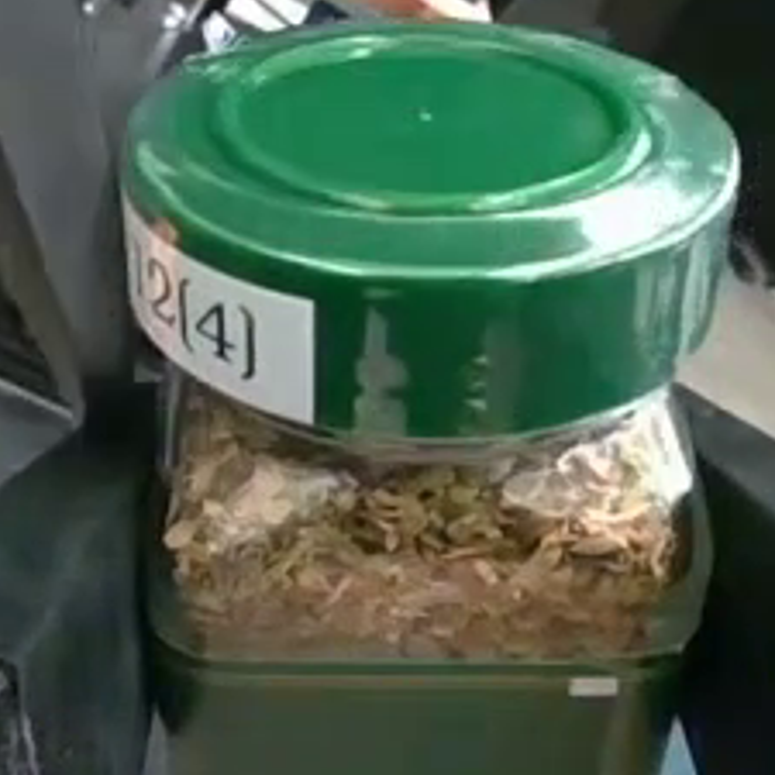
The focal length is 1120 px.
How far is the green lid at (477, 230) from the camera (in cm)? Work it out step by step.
True size ~ 3.9 cm
Opposite edges: (129, 230), (725, 230)
Size in pixels = 725 - 129 = 596 px
Depth = focal length * true size / size in pixels = 1120 * 3.9 / 596 = 7.3 cm
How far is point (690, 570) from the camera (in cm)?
8.0
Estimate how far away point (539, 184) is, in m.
0.072
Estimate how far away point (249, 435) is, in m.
0.079
